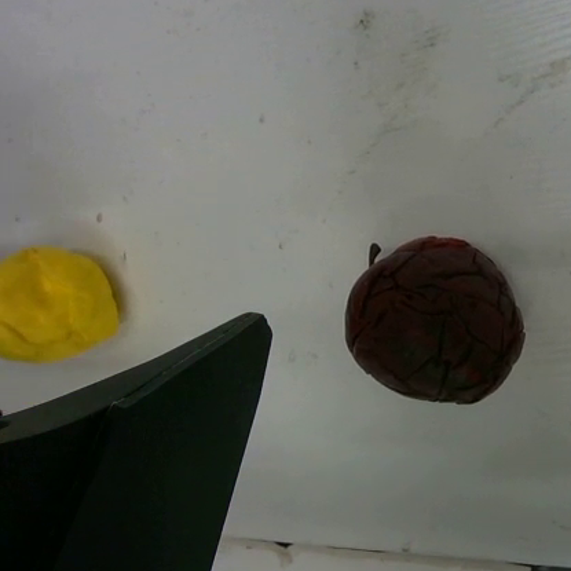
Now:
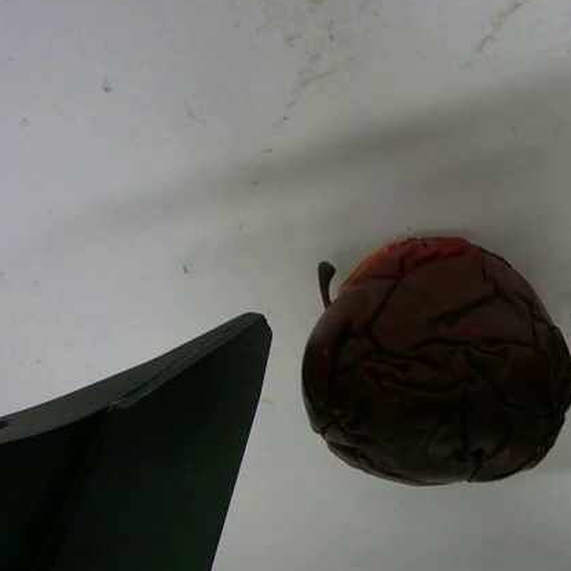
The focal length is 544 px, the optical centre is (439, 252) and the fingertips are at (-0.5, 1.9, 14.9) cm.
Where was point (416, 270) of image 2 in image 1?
[431, 249]
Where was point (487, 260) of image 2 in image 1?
[478, 255]
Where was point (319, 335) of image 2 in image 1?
[363, 277]
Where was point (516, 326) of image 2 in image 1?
[487, 292]
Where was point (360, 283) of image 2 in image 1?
[394, 254]
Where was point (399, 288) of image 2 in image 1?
[418, 256]
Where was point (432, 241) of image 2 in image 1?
[445, 238]
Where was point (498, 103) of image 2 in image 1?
[502, 160]
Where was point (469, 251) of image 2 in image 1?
[468, 247]
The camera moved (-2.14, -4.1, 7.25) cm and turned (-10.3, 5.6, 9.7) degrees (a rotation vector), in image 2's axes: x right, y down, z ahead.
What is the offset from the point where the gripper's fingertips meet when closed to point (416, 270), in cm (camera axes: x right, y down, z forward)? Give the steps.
Match in image 1: (431, 249)
Lens distortion: small
Corrected for the turn = (431, 249) rotated by (10.3, -5.6, -9.7) degrees = (368, 156)
Parallax in y = 156 - 270 = -114 px
Pixels from centre = 156 - 252 = -96 px
Depth = (focal length × move down - pixels from centre × move ahead) / parallax = (544 × (-4.1) - (-96) × 7.25) / (-114) = (-2230.4 - (-696)) / (-114) = -1534.4 / (-114) = 13.5 cm
Right of the camera = (x - centre x) × depth / focal length = (416 - 439) × 13.5 / 544 = -0.6 cm
Down from the camera = (y - centre y) × depth / focal length = (270 - 252) × 13.5 / 544 = 0.4 cm
Offset = (right, down, depth) - fingertips = (-0.6, 0.4, 13.5) - (-0.5, 1.9, 14.9) = (-0.1, -1.5, -1.4) cm
Would the fingertips close on that exact spot? no
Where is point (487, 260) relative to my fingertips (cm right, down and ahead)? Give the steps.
Match in image 1: (478, 255)
Lens distortion: small
Corrected for the turn = (478, 255) rotated by (10.3, -5.6, -9.7) degrees = (417, 155)
Parallax in y = 155 - 260 = -105 px
Pixels from centre = 155 - 252 = -97 px
Depth = (focal length × move down - pixels from centre × move ahead) / parallax = (544 × (-4.1) - (-97) × 7.25) / (-105) = (-2230.4 - (-703.25)) / (-105) = -1527.15 / (-105) = 14.5 cm
Right of the camera = (x - centre x) × depth / focal length = (487 - 439) × 14.5 / 544 = 1.3 cm
Down from the camera = (y - centre y) × depth / focal length = (260 - 252) × 14.5 / 544 = 0.2 cm
Offset = (right, down, depth) - fingertips = (1.3, 0.2, 14.5) - (-0.5, 1.9, 14.9) = (1.8, -1.7, -0.4) cm
Would the fingertips close on that exact spot? maybe
